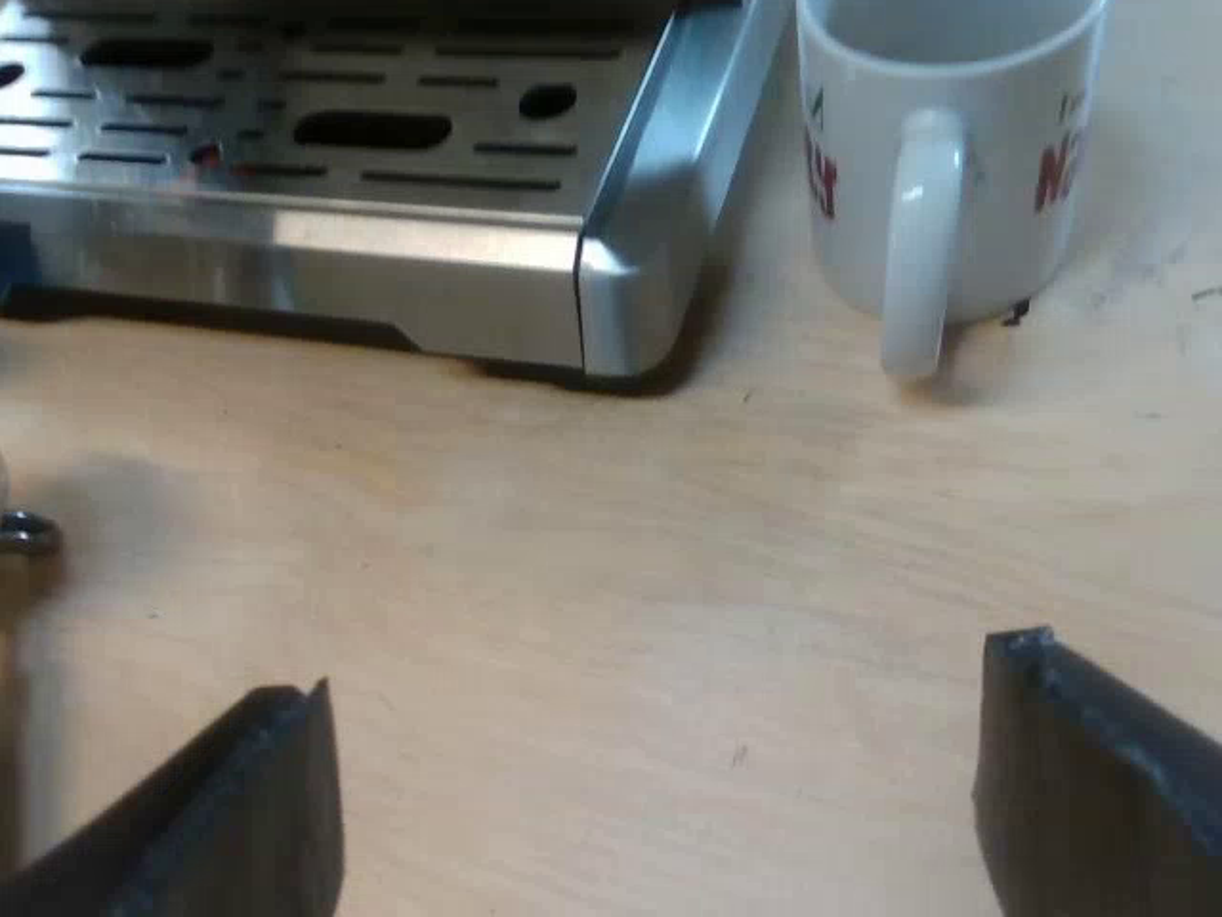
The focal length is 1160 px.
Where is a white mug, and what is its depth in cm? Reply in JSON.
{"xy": [936, 153], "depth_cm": 29.3}
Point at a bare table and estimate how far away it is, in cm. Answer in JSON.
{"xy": [573, 612], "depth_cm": 32.9}
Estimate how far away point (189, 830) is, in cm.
8.0
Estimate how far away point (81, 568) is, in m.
0.37
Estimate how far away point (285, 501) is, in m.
0.37
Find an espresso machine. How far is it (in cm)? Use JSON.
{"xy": [382, 249], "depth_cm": 35.3}
